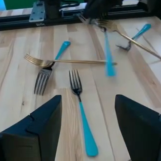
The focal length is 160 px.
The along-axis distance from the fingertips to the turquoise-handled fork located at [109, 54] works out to 29.8 cm.
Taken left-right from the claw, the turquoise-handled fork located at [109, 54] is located 7.8 cm to the right.
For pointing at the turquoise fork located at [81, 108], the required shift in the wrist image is down.
